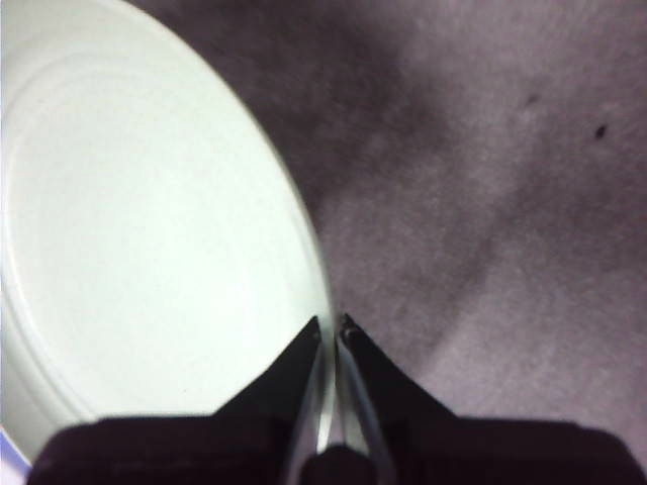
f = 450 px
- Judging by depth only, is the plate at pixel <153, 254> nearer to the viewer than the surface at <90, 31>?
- no
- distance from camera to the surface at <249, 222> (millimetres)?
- around 147 millimetres
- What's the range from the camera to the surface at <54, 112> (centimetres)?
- around 16.3 centimetres
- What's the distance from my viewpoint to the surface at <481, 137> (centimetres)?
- around 16.3 centimetres
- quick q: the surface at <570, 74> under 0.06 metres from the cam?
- no
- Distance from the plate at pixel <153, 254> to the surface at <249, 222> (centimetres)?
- around 4.5 centimetres
